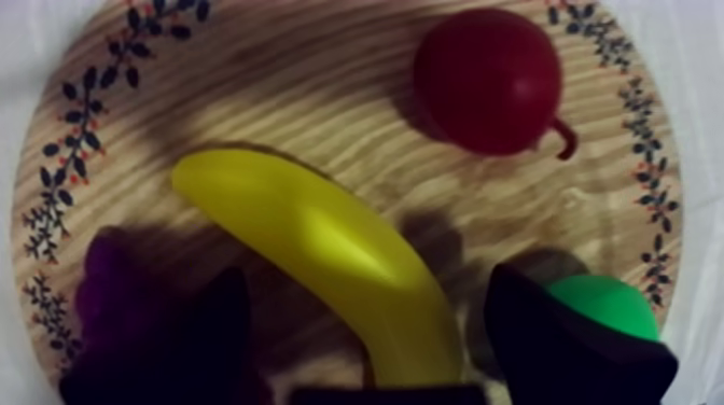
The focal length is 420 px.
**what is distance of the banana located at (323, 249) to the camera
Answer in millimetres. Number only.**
118

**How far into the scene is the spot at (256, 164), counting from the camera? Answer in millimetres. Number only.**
121

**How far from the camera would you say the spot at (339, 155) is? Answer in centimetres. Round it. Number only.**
15

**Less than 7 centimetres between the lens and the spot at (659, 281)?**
no

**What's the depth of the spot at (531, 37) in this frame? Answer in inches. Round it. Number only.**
4

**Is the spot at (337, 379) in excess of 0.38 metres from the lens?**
no

